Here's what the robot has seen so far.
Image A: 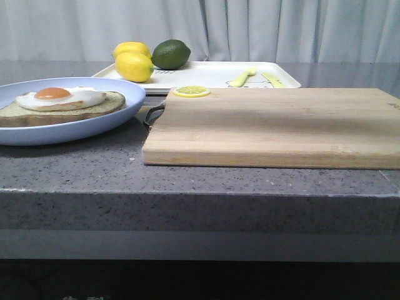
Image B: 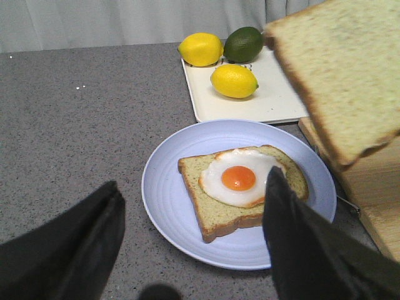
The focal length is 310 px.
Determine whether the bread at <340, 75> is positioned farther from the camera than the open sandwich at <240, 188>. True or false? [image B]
False

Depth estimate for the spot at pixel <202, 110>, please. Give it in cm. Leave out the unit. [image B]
51.7

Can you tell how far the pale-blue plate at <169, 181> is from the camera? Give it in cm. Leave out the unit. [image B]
39.2

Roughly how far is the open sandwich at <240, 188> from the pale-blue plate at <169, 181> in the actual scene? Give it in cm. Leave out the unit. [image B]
9.6

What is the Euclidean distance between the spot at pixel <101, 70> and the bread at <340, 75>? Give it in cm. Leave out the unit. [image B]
53.3

